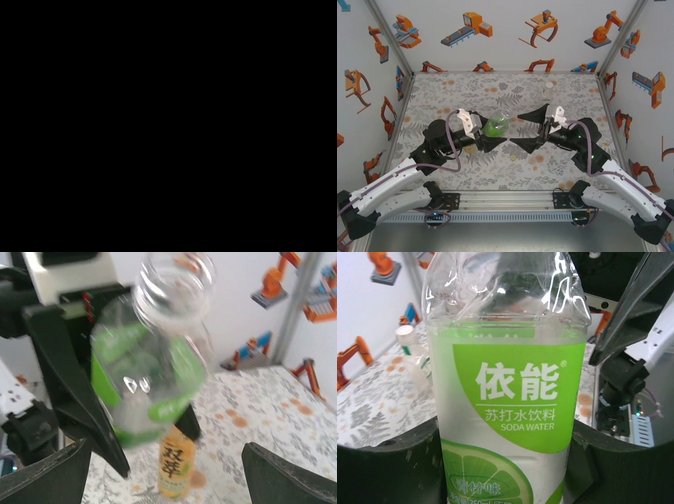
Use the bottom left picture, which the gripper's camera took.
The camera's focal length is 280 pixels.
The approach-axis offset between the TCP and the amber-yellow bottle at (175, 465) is 0.14 meters.
